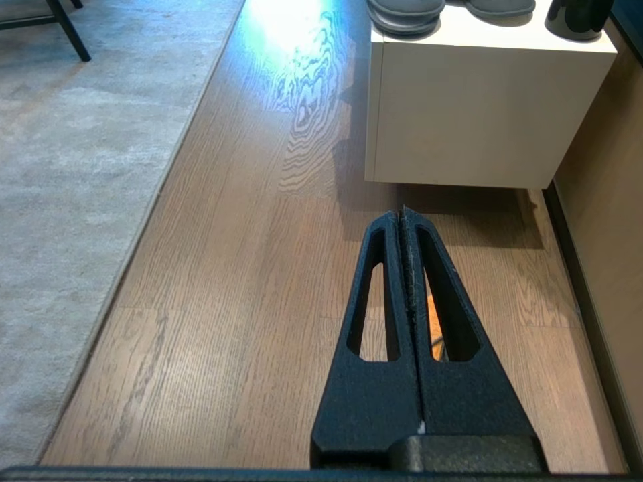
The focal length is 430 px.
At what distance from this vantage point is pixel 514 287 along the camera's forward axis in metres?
0.835

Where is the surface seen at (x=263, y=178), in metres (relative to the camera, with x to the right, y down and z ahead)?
(-0.138, -0.151, 1.047)

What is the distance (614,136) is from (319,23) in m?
1.122

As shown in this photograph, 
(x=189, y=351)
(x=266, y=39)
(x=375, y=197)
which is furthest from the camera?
(x=266, y=39)

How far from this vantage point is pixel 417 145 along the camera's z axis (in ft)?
2.593

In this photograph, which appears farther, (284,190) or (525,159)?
(284,190)

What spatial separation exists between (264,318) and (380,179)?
1.163 feet

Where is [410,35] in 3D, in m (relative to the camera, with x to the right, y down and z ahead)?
(0.137, -0.317, 0.646)

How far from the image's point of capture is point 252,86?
50.32 inches

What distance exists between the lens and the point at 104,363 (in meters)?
0.782

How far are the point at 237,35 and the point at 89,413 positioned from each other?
122.4cm

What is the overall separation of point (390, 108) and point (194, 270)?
49.8cm

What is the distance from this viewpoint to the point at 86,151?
1116 millimetres

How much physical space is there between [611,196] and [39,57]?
161.1 centimetres

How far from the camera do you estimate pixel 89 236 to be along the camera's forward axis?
3.116 feet

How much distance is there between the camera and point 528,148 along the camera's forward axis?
0.778 meters

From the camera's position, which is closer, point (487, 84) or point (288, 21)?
point (487, 84)

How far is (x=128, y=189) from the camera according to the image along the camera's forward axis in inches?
40.52

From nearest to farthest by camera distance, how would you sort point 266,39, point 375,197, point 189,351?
point 189,351 < point 375,197 < point 266,39

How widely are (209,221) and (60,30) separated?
105.3 centimetres

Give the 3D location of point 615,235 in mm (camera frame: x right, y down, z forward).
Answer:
(510, -9, 693)

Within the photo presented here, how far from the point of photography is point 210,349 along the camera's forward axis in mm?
785

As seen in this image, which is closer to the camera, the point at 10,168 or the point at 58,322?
the point at 58,322
